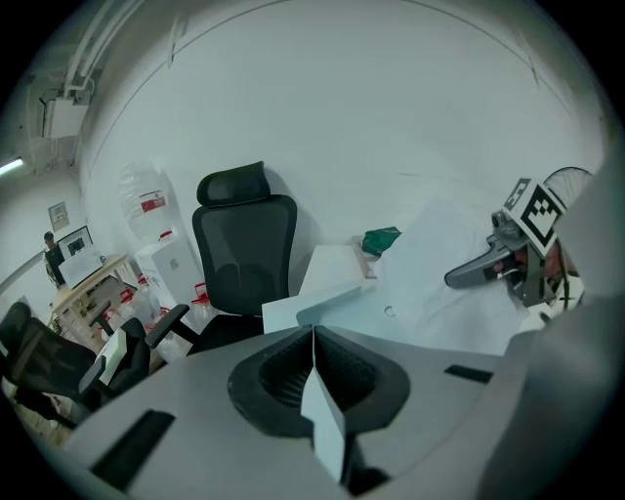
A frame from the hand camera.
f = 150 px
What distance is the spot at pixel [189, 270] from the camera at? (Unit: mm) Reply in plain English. The spot at pixel [189, 270] has a depth from the camera of 847 mm.
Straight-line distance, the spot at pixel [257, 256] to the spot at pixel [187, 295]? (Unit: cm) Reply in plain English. The spot at pixel [257, 256] and the spot at pixel [187, 295] are 69.7 cm apart.
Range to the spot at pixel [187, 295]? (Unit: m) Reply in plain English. Relative to the camera, the spot at pixel [187, 295] sits at a depth of 0.810 m.
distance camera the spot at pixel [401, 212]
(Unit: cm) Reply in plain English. From where the picture was taken, the spot at pixel [401, 212] is about 58.9 cm away.
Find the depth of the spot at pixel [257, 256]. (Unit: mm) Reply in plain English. Measured from the camera, the spot at pixel [257, 256] is 624 mm away.
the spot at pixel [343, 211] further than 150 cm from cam no
